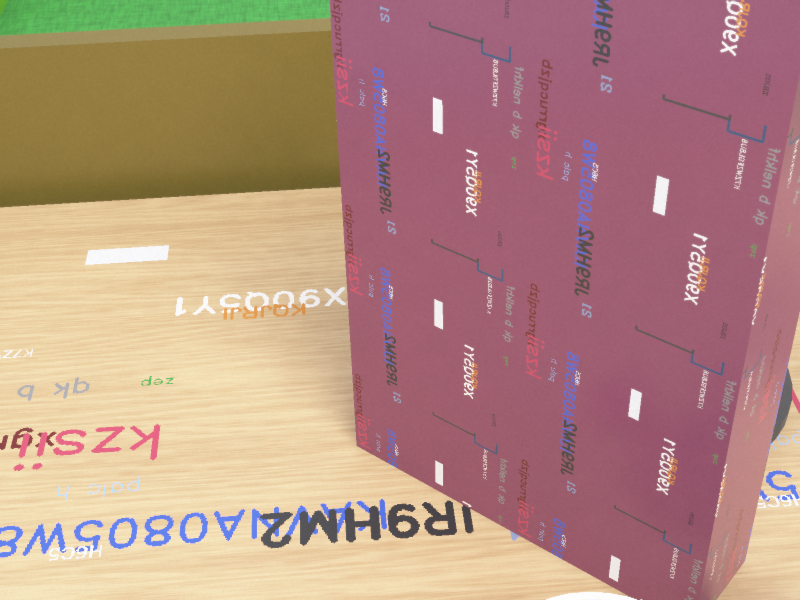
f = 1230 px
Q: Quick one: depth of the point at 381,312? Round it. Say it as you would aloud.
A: Fifty-eight centimetres.
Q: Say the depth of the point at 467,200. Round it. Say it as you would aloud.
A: Fifty-one centimetres.
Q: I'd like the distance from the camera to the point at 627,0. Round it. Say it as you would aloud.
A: Forty-one centimetres.
